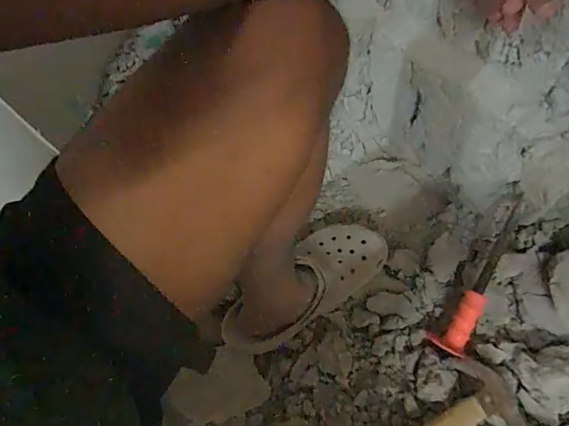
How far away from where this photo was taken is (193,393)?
2.035 feet

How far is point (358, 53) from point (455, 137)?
0.23 meters

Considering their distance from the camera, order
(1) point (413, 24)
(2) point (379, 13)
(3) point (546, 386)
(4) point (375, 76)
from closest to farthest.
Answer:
(3) point (546, 386) → (1) point (413, 24) → (2) point (379, 13) → (4) point (375, 76)

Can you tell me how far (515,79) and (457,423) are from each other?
1.449 ft

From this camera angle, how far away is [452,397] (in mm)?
589

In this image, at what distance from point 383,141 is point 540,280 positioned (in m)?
0.38

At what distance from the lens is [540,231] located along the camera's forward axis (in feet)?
2.25

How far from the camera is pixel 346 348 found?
65.1 cm

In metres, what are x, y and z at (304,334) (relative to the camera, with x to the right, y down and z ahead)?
(0.030, 0.187, 0.670)

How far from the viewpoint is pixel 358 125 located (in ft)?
2.89

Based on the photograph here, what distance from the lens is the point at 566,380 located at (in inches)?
21.51

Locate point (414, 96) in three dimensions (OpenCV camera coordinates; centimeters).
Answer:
(21.2, -18.9, 70.8)

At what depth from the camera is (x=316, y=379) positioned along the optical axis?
631mm

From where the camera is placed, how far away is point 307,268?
0.65 meters

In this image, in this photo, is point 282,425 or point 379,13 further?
point 379,13

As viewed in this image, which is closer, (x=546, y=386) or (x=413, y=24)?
(x=546, y=386)

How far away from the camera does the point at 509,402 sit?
57.4 cm

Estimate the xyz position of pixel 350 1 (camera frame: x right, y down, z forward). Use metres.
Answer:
(0.108, -0.344, 0.706)

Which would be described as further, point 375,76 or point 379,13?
point 375,76

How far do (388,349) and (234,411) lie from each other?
0.787 ft

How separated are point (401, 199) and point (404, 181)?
3.6 centimetres

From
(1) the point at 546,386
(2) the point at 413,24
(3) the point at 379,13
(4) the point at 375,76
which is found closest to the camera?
(1) the point at 546,386

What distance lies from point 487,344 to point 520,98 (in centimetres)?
35.4
